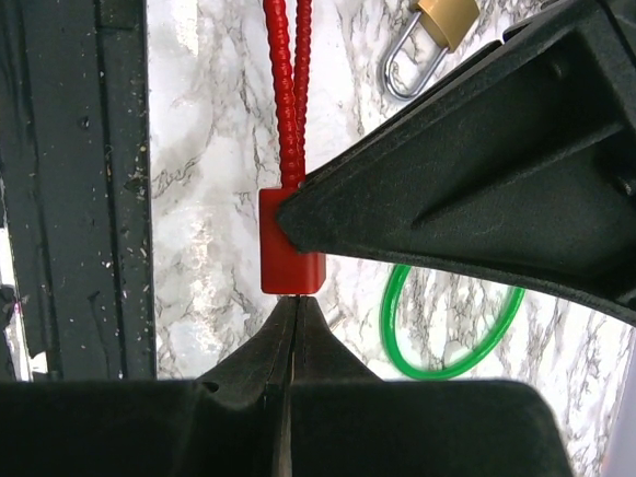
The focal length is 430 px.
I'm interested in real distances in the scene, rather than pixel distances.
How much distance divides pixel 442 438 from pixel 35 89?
0.315m

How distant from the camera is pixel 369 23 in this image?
1.164 ft

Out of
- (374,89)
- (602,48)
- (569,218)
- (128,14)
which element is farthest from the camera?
(374,89)

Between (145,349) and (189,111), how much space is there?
0.184 metres

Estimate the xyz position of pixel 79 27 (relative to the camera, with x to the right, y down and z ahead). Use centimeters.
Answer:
(-14.9, -13.2, 26.8)

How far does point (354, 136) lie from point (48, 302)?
26.5 centimetres

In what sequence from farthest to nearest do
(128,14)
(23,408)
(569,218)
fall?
(128,14)
(569,218)
(23,408)

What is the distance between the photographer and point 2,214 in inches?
10.52

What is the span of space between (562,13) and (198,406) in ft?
0.296

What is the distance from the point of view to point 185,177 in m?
0.315

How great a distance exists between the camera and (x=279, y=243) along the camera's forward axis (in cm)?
12.1

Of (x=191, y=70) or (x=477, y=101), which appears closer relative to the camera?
(x=477, y=101)

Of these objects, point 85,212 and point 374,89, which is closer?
point 85,212

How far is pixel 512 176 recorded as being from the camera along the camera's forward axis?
9.8 cm

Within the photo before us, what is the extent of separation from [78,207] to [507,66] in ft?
0.935

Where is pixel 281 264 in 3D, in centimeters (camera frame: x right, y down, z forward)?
(-1.0, 0.7, 12.2)

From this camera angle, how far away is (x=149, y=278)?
0.322 metres

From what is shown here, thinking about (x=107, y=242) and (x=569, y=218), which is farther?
(x=107, y=242)

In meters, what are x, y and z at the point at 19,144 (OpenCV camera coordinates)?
(-0.186, -0.058, 0.266)

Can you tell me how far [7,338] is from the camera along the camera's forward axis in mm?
283

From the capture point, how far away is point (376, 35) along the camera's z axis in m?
0.359

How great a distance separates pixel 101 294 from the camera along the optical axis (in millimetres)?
307

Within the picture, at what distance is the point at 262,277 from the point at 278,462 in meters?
0.068
